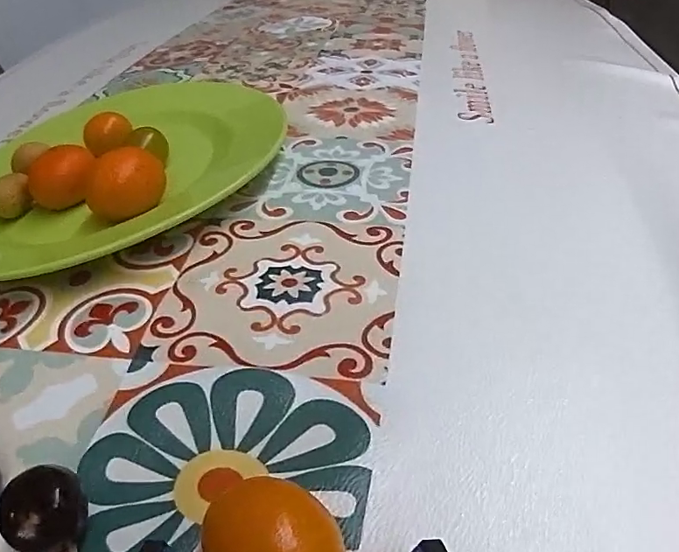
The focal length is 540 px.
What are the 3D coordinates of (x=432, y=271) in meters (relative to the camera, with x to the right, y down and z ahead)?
(0.038, -0.003, 0.218)

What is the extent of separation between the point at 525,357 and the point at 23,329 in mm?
202

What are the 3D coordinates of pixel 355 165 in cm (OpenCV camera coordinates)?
(0.9, -6.0, 28.7)

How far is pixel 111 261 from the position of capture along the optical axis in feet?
0.78

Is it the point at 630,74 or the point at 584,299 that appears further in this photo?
the point at 630,74

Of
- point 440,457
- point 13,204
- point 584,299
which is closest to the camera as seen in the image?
point 440,457

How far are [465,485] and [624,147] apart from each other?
28.3 centimetres

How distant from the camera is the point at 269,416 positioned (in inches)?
6.48

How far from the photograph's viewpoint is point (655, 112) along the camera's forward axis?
0.39 meters

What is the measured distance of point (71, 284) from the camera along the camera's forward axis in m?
0.23

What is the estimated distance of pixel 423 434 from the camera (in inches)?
6.24

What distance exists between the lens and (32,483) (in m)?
0.12

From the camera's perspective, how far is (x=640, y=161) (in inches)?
12.19

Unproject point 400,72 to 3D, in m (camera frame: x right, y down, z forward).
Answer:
(0.051, -0.168, 0.417)

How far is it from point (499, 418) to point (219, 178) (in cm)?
16.6

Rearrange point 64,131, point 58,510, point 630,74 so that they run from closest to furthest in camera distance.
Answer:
point 58,510, point 64,131, point 630,74

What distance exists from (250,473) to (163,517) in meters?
0.03

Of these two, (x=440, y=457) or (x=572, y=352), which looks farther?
(x=572, y=352)

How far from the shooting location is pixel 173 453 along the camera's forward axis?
154 mm

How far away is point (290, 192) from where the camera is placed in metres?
0.27

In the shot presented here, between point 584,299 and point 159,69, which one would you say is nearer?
point 584,299

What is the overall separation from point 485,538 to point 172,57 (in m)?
0.53

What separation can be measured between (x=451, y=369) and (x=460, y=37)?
0.45m
